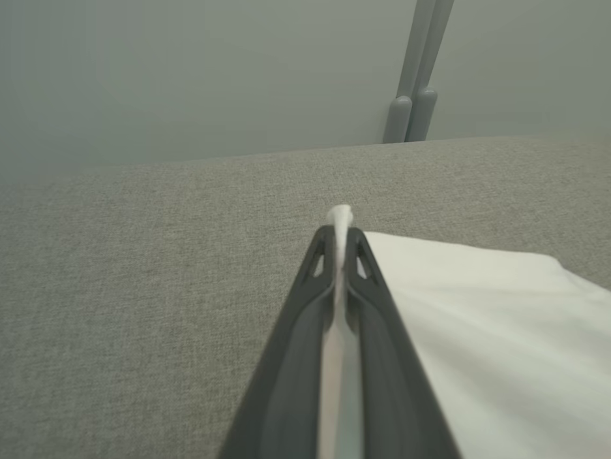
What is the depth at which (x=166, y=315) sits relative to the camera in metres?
0.149

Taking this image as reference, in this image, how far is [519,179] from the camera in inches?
8.34

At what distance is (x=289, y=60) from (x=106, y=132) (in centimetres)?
27.3

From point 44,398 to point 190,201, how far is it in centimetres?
11.3

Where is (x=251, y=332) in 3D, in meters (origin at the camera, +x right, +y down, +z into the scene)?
(-0.023, 0.045, 0.143)

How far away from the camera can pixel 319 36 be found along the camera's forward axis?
40.2cm

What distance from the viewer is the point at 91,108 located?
16.75 inches

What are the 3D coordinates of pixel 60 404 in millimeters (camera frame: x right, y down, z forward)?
(-94, 67, 126)

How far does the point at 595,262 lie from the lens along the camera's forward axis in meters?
0.163

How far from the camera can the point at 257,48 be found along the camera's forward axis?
406mm

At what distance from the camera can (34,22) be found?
342 millimetres

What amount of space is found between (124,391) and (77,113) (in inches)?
17.04

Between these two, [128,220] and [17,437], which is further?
[128,220]

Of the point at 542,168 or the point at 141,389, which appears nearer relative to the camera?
the point at 141,389

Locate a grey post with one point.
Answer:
(414, 94)

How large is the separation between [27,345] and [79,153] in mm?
413

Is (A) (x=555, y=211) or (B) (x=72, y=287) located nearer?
(B) (x=72, y=287)

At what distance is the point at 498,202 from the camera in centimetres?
19.5
